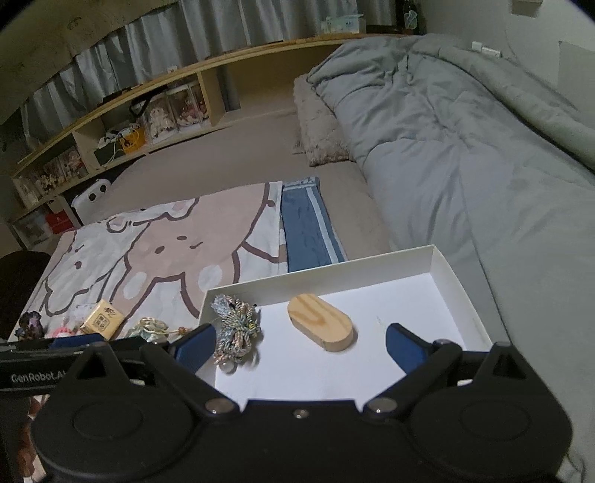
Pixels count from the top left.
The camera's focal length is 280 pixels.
> Across the image, toward the white box at (414, 289), which way does the pillow at (323, 141) need to go? Left or right?
right
> So to get the white box at (414, 289) to the pillow at (323, 141), are we moving it closer to the camera or farther from the camera?
farther
> With the white box at (414, 289) as the goal, is the required motion of the wood block at (315, 317) to the left or to the right in the image?
right
